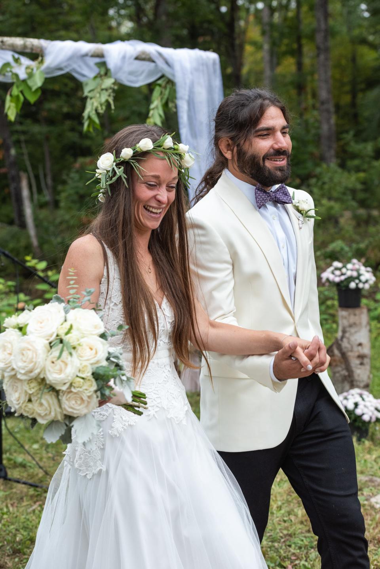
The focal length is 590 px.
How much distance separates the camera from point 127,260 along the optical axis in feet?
6.98

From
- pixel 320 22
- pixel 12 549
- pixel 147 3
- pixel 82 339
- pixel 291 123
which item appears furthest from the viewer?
pixel 147 3

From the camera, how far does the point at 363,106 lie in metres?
19.3

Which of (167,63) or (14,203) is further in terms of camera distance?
(14,203)

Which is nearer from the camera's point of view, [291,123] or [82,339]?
[82,339]

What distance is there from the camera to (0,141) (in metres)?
16.3

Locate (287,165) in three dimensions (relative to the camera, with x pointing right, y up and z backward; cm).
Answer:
(40, 49, -242)

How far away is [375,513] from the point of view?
11.8 ft

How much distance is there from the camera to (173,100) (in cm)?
602

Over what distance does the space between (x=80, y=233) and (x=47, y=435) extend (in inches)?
35.6

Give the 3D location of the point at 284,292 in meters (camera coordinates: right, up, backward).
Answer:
(0.37, -0.03, -2.33)

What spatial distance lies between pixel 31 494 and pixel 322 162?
9.72m

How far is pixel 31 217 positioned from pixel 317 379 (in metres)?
10.1

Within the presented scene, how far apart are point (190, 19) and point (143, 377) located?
14258mm

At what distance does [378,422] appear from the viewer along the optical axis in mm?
4969

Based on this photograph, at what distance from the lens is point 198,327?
2297 mm

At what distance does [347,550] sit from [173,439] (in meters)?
0.81

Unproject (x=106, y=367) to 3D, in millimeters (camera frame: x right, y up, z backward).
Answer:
(-231, -231, -1635)

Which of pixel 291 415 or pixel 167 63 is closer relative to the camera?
pixel 291 415

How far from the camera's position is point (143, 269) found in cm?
225

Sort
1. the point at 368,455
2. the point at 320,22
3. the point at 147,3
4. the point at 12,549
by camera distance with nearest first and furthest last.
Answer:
the point at 12,549 < the point at 368,455 < the point at 320,22 < the point at 147,3

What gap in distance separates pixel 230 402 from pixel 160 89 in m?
4.36

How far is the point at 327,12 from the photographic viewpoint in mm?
12328
